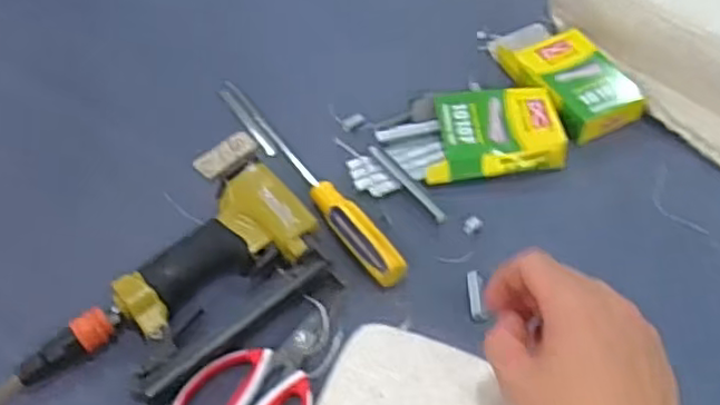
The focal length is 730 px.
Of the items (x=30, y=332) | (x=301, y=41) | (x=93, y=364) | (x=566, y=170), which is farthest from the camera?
(x=301, y=41)

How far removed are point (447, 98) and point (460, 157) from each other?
0.238ft

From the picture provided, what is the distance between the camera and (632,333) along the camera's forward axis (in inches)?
15.25

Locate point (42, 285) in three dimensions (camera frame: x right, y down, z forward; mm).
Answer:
(-291, 76, 653)

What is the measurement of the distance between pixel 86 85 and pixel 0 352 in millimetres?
290

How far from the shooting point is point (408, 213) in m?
0.663

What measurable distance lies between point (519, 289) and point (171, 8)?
0.561 meters

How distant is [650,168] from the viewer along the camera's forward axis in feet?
2.293

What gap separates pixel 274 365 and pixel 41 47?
0.466m

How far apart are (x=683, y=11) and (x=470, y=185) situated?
0.887ft

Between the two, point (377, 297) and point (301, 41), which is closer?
point (377, 297)

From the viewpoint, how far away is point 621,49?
0.787 metres

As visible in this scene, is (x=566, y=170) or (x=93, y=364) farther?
(x=566, y=170)

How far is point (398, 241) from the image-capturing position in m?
0.654

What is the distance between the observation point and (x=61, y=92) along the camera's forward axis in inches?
29.43

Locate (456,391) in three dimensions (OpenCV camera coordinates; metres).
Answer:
(0.062, 0.122, 0.478)

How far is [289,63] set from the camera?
78.9 cm

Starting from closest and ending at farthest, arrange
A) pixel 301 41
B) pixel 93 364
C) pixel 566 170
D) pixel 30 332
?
pixel 93 364 → pixel 30 332 → pixel 566 170 → pixel 301 41

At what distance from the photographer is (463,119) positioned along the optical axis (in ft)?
2.313

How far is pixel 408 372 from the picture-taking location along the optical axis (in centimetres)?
48.6

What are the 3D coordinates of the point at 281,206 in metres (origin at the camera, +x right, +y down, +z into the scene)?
(-0.067, 0.003, 0.617)

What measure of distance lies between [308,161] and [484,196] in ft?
0.548
